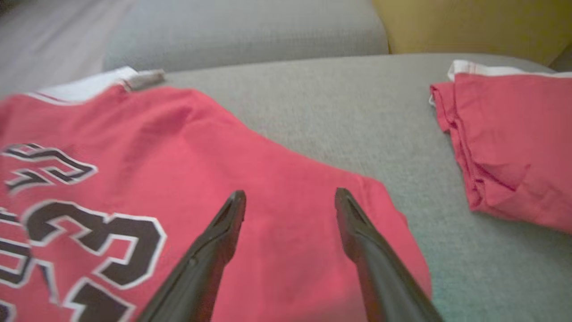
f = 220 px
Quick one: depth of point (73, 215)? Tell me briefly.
Roughly 0.136 meters from the viewpoint.

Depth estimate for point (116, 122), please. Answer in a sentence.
It's 0.186 meters away.

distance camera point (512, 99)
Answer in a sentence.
It's 0.158 meters away.

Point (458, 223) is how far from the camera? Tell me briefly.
Close to 0.134 meters.

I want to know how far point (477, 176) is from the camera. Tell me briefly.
Somewhere near 0.140 meters.

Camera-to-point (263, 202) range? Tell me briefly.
Depth: 0.134 meters.

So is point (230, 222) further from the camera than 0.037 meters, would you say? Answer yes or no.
Yes

